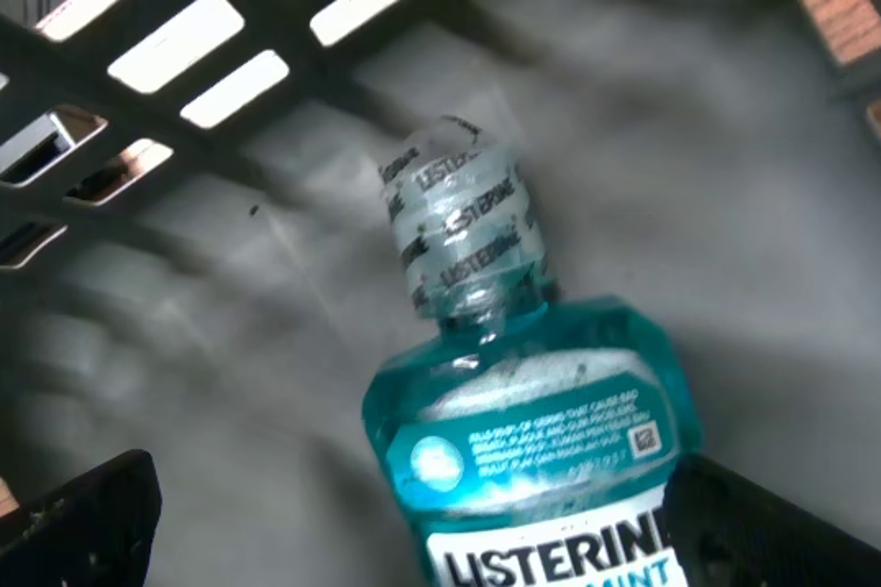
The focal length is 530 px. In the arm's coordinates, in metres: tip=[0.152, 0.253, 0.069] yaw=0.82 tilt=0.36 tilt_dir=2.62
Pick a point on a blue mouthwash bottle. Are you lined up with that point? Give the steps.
Blue mouthwash bottle: at (535, 412)
Spot straight below the gripper: (409, 451)
Error right in the picture ≈ 0.025 m
Error up in the picture ≈ 0.010 m
Picture right, in the arm's axes = (cos(yaw), sin(yaw)) = (cos(0.82), sin(0.82)) = (0.682, 0.731)
Picture up, in the arm's axes = (-sin(yaw), cos(yaw)) = (-0.731, 0.682)
Move = error right · picture right + error up · picture up = 0.025 · (0.682, 0.731) + 0.010 · (-0.731, 0.682) = (0.010, 0.025) m
Goal = tip + move = (0.152, 0.253) + (0.010, 0.025) = (0.162, 0.278) m
Length of the move = √(0.010² + 0.025²) = 0.027 m
Lined up (within 0.02 m)? 0.027 ≥ 0.02, so no
